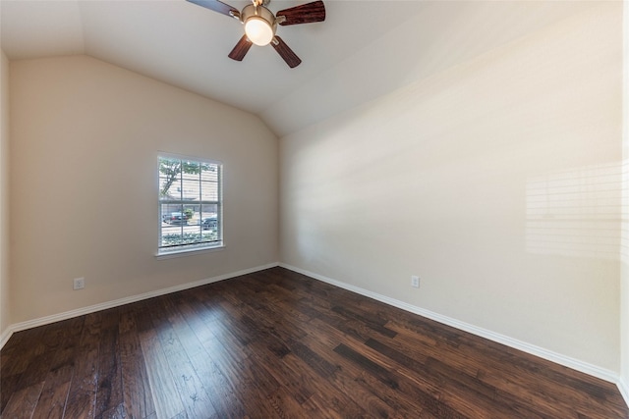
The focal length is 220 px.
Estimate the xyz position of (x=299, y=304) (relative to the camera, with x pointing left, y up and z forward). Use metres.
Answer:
(0.19, -1.17, 2.70)

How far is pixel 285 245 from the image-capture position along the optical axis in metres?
4.29

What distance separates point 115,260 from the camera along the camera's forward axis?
2.66 m

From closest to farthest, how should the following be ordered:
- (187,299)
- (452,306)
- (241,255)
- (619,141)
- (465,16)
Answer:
(619,141) < (465,16) < (452,306) < (187,299) < (241,255)

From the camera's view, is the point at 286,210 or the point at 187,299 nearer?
the point at 187,299

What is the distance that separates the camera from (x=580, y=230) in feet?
5.42

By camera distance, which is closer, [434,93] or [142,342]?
[142,342]

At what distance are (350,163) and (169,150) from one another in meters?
2.54

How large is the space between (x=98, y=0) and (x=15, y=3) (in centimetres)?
53

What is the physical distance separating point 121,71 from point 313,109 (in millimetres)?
2451

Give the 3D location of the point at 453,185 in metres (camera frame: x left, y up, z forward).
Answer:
(-1.42, 0.24, 2.24)

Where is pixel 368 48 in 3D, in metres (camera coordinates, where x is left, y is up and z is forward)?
(-0.57, 1.72, 2.34)

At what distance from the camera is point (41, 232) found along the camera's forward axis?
7.41 ft

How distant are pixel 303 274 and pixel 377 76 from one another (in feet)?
10.3

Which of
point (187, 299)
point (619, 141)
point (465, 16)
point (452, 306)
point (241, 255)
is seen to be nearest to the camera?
point (619, 141)

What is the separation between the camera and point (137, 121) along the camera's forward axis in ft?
9.16

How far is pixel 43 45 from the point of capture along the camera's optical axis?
2.11 metres

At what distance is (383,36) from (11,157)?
12.6 ft

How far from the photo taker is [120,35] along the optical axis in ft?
7.27

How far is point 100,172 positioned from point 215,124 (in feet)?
5.24

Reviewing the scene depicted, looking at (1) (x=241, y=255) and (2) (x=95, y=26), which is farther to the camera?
(1) (x=241, y=255)

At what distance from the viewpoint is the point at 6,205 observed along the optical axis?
2.06m

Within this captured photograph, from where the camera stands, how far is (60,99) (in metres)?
2.33
